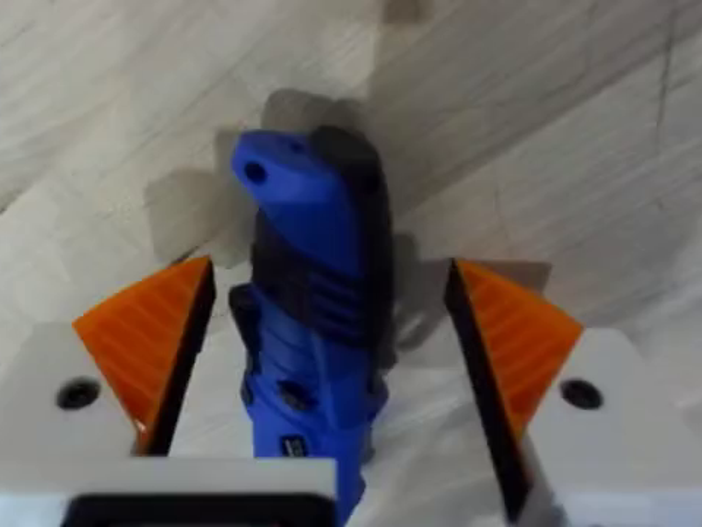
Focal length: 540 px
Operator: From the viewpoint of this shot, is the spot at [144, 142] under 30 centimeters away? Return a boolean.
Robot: True
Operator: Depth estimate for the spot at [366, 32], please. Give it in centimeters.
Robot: 14.8 centimeters.
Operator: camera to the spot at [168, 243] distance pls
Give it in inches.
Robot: 7.7 inches.
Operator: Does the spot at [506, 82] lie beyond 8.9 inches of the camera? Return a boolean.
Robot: False
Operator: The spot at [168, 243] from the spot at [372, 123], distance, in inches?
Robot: 3.5 inches.
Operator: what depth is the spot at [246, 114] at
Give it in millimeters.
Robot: 165 millimeters.
